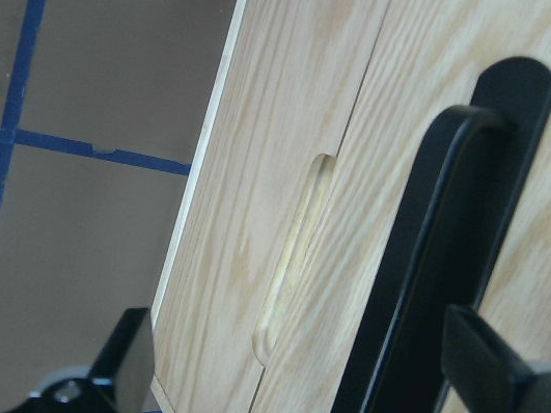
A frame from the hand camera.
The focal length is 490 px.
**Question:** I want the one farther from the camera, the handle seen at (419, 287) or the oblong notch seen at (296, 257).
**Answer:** the oblong notch

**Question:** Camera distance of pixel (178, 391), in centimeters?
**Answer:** 34.1 centimeters

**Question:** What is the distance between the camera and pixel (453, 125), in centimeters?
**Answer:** 14.9 centimeters

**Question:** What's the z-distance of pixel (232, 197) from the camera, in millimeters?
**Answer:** 320 millimeters

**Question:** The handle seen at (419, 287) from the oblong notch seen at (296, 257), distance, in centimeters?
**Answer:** 10.6 centimeters

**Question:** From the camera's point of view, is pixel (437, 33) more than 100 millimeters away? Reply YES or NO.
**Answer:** YES

